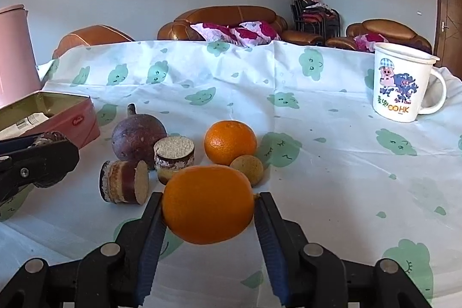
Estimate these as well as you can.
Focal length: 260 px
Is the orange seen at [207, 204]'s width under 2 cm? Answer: No.
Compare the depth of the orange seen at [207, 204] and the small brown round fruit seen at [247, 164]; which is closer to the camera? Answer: The orange.
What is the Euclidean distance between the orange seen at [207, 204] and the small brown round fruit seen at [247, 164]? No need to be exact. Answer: Approx. 11 cm.
